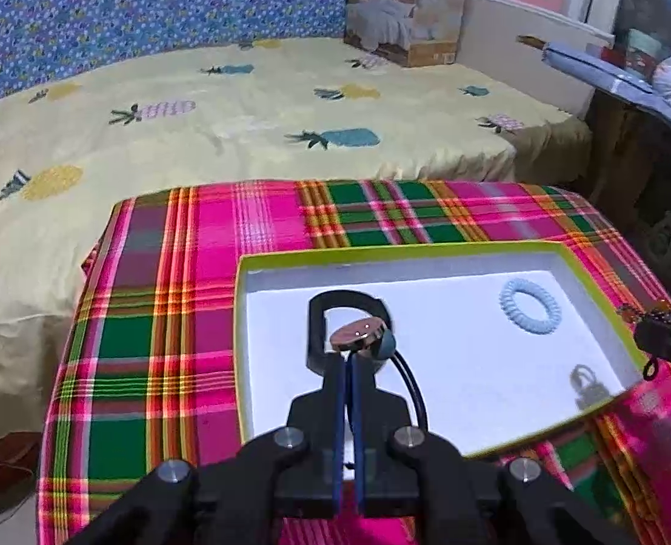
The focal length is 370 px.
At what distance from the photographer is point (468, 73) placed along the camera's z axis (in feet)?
4.084

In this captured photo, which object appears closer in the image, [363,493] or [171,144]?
[363,493]

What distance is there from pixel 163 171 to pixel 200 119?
21.9cm

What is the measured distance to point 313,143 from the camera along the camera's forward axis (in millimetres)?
609

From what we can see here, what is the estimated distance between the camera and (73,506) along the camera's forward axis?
0.131 meters

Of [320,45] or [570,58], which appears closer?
[570,58]

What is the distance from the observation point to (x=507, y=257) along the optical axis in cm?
29.1

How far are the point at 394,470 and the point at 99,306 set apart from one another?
0.244 metres

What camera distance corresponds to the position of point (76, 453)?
15.4 centimetres

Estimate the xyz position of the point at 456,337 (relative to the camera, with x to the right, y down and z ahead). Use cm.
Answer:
(8.4, 4.6, 24.7)

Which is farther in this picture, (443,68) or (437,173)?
(443,68)

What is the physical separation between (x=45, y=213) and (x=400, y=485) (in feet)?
1.823

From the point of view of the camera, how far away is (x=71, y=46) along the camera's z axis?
2.579 ft

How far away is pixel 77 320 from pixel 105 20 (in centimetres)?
115.1

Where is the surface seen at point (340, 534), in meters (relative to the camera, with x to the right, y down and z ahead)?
(0.001, 0.128, 0.150)

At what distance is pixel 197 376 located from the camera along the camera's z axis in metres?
0.207

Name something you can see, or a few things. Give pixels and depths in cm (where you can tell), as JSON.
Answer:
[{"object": "round metal pendant", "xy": [354, 335]}, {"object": "black band", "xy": [327, 305]}, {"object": "pale blue coil hair tie", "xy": [528, 305]}, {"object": "yellow-rimmed tray", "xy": [596, 297], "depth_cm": 25.5}, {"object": "pineapple sheet", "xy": [206, 117], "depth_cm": 67.9}]

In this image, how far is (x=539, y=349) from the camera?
0.243 metres
